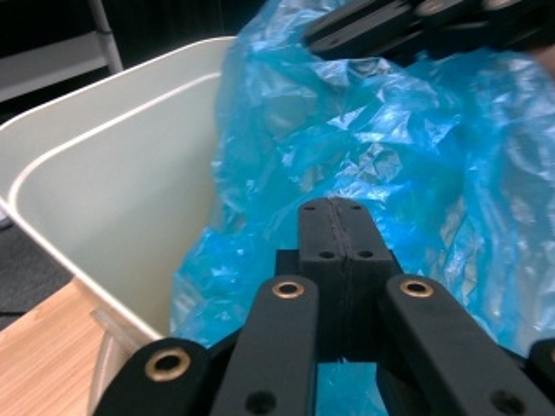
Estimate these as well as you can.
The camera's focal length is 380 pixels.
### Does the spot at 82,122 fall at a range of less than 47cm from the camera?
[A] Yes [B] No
A

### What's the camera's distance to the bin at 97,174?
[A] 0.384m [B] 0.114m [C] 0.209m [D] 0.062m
C

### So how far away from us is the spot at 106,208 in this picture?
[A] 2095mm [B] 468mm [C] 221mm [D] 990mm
C

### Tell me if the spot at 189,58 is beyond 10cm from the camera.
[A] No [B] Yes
B

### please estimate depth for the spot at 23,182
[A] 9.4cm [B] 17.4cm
B

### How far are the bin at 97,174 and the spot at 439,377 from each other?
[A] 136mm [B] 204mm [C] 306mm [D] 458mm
B

